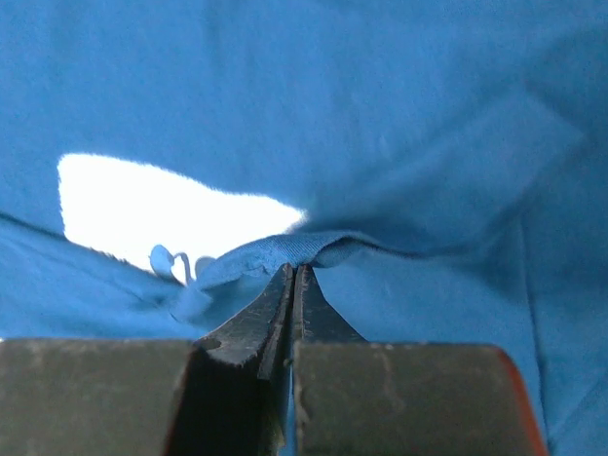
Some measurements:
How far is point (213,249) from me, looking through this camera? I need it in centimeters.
It's 22.7 cm away.

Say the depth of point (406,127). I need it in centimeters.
Somewhere near 16.2 cm.

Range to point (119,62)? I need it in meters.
Estimated at 0.208 m.

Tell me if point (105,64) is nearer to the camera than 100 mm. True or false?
False.

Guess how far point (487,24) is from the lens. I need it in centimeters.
14.1 cm from the camera.

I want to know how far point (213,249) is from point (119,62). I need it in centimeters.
Straight line: 11.5 cm.

